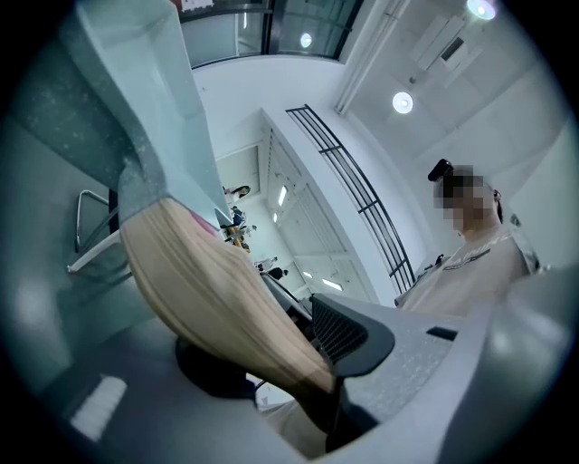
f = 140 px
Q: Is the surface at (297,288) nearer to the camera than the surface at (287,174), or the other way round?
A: The surface at (287,174).
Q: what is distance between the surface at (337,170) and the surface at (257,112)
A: 244 cm.
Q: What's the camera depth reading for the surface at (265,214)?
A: 552 cm.
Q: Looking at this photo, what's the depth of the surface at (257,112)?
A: 271 cm.
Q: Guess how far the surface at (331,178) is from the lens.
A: 256 cm.
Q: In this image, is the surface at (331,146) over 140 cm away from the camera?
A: Yes.
